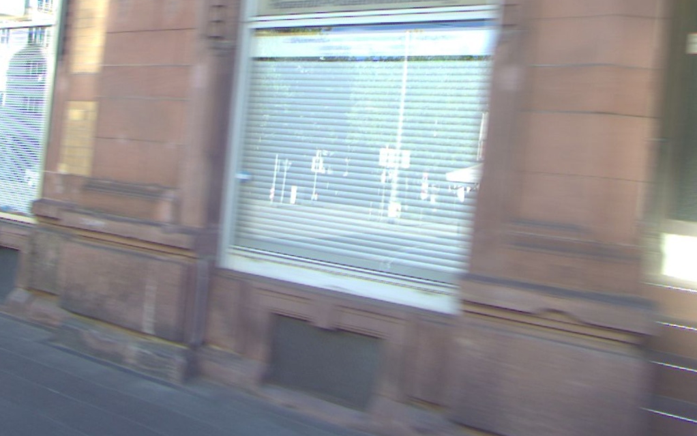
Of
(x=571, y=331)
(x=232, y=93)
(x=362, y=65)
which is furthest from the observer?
(x=232, y=93)

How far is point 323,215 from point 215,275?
2.84 feet

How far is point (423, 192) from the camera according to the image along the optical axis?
408 centimetres

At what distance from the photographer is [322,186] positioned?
4.38 meters

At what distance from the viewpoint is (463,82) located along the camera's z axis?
3.99 meters

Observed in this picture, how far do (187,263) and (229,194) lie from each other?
55cm

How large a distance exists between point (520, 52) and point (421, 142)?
83 centimetres

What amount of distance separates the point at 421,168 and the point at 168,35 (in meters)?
2.03

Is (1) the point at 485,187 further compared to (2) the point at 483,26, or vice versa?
(2) the point at 483,26

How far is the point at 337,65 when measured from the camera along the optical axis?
436cm

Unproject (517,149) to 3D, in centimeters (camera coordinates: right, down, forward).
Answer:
(86, -34, 353)

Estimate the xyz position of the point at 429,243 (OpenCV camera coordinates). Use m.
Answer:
(0.48, 0.14, 4.07)

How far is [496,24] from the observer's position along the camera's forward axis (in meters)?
3.76

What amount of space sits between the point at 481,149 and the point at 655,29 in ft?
3.18

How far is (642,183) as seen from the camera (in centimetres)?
338

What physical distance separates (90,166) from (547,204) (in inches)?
138

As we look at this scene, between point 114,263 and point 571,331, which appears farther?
point 114,263

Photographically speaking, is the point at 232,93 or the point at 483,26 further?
the point at 232,93

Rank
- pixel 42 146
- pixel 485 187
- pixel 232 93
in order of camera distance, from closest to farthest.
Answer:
pixel 485 187, pixel 232 93, pixel 42 146

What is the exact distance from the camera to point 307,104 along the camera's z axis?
4463 millimetres

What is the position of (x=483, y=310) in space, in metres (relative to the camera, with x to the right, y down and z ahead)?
(0.68, 0.45, 3.53)

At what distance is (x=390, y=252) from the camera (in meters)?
4.16

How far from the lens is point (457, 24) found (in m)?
3.98
